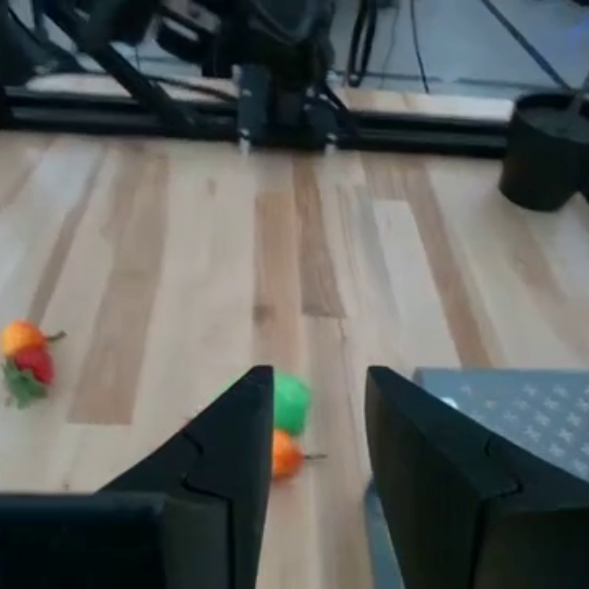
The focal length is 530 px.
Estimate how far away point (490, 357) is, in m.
0.46
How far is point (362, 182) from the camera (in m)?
0.63
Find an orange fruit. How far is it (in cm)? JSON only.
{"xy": [287, 449], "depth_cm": 35.4}
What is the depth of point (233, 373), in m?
0.42
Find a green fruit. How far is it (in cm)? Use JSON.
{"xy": [290, 386], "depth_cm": 39.2}
